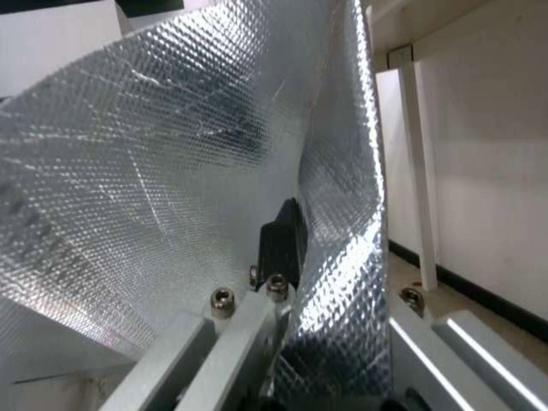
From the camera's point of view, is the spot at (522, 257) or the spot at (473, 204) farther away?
spot at (473, 204)
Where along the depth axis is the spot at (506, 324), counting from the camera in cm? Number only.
86.2
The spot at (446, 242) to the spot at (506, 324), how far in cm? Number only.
28.1
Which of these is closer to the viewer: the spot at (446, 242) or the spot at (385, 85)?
spot at (446, 242)
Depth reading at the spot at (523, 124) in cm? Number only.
73.9
